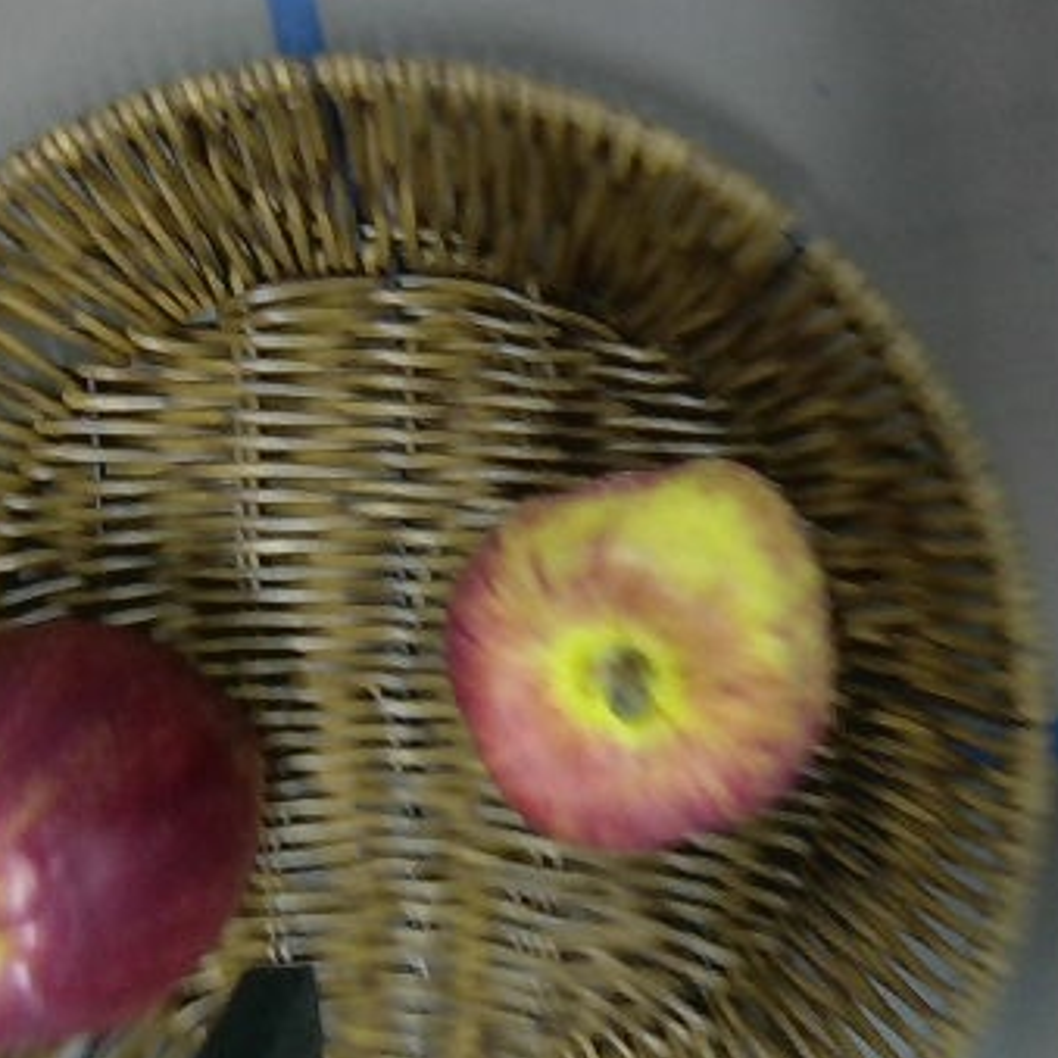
> To end up at the apple at pixel (638, 625), should the basket at pixel (213, 376) be nudged left or right?
right
> Is the apple at pixel (638, 625) too wide to fit between the fingers when they open to 4 cm? (Y/N)
Y
> To get to the basket at pixel (213, 376), does the apple at pixel (638, 625) need to travel up or down in the frame?
up
